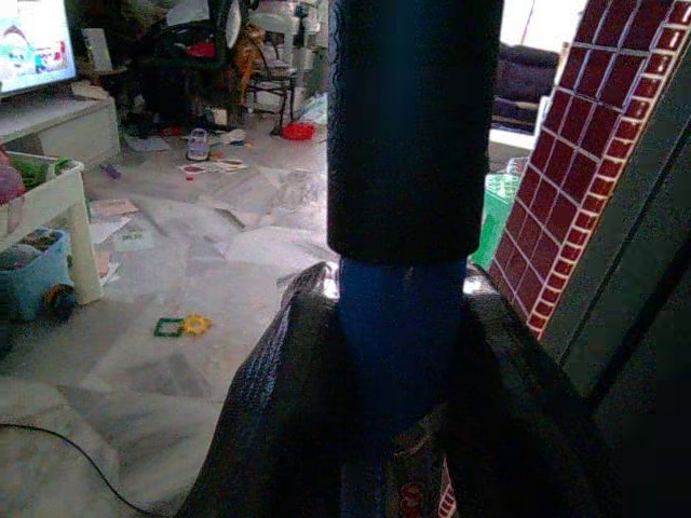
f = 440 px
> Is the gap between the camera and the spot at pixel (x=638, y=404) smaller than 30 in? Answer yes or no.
yes
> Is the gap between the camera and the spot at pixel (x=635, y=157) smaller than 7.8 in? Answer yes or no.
no
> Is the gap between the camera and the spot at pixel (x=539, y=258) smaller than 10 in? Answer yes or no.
no
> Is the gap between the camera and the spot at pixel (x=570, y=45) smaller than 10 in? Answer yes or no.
no
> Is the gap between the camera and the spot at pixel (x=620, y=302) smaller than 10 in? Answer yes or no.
no
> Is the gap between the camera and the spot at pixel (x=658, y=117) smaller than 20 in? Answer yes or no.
yes
